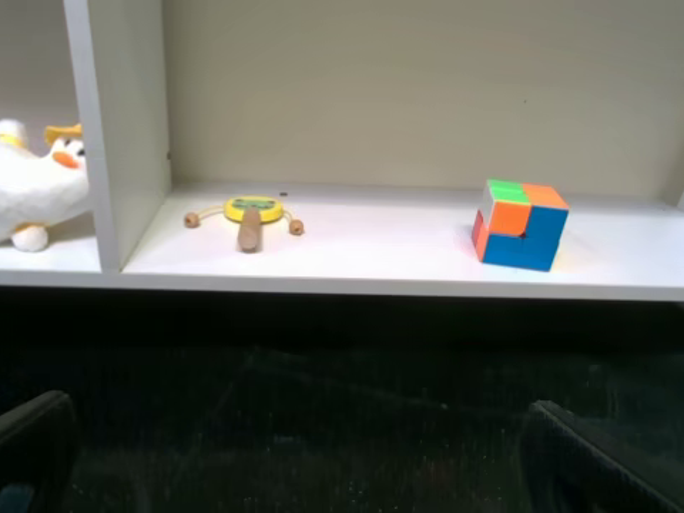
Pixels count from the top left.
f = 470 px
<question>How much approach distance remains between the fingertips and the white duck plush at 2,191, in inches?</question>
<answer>Still 8.1 inches.</answer>
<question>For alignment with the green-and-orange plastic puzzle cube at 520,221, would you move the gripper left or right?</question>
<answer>From what I can see, right.</answer>
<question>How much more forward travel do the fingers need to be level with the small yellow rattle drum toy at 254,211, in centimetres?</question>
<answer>Still 28.1 centimetres.</answer>
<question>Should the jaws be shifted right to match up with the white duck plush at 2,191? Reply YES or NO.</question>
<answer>NO</answer>
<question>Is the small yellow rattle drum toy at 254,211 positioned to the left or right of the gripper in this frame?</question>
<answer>The answer is left.</answer>
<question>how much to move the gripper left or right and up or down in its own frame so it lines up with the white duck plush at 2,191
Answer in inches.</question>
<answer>Move 7.6 inches left and 1.1 inches down.</answer>
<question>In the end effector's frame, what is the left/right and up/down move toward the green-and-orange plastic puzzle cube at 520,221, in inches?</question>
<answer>Go 6.0 inches right and 2.3 inches down.</answer>
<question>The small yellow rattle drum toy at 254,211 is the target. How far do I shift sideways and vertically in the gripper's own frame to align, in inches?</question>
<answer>Move 1.6 inches left and 2.8 inches down.</answer>
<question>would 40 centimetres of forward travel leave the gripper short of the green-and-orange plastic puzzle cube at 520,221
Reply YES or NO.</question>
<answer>NO</answer>
